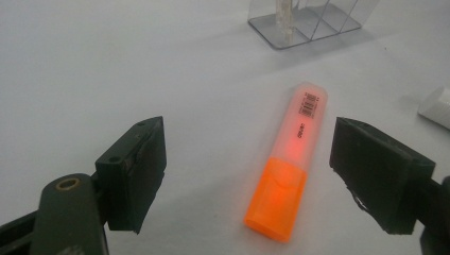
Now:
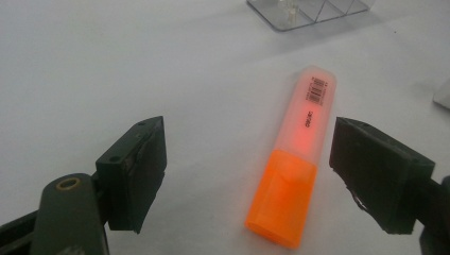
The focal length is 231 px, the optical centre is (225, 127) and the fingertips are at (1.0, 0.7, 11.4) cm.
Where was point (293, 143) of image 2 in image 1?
[286, 152]
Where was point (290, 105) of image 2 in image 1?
[285, 118]
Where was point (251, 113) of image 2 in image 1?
[250, 124]
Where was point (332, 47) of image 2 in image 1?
[326, 63]
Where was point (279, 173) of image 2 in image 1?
[273, 178]
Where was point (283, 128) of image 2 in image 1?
[278, 138]
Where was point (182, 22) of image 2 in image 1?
[188, 41]
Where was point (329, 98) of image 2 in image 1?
[320, 111]
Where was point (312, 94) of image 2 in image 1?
[305, 108]
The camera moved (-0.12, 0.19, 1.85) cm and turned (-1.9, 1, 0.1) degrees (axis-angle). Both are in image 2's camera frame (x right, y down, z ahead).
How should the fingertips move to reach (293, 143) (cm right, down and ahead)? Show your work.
Same point in image 1: (286, 152)
Lens distortion: small
Without the rotation = (286, 152) rotated by (1.9, -1, -0.1) degrees = (282, 144)
Disparity in x = 282 - 293 = -11 px
Pixels from centre = 282 - 225 = 57 px
Depth = (focal length × move right - pixels from centre × move ahead) / disparity = (231 × (-0.12) - 57 × 1.85) / (-11) = (-27.72 - 105.45) / (-11) = -133.17 / (-11) = 12.1 cm
Right of the camera = (x - centre x) × depth / focal length = (293 - 225) × 12.1 / 231 = 3.6 cm
Down from the camera = (y - centre y) × depth / focal length = (143 - 127) × 12.1 / 231 = 0.8 cm
Offset = (right, down, depth) - fingertips = (3.6, 0.8, 12.1) - (1.0, 0.7, 11.4) = (2.6, 0.1, 0.7) cm
Between the fingers? maybe
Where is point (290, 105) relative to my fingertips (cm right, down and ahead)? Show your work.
Same point in image 1: (285, 118)
Lens distortion: small
Without the rotation = (285, 118) rotated by (1.9, -1, -0.1) degrees = (281, 110)
Disparity in x = 281 - 290 = -9 px, too small to triangulate
Estimated depth ≈ 14.1 cm
Right of the camera = (x - centre x) × depth / focal length = (290 - 225) × 14.1 / 231 = 4.0 cm
Down from the camera = (y - centre y) × depth / focal length = (105 - 127) × 14.1 / 231 = -1.3 cm
Offset = (right, down, depth) - fingertips = (4.0, -1.3, 14.1) - (1.0, 0.7, 11.4) = (3.0, -2.0, 2.7) cm
Between the fingers? no
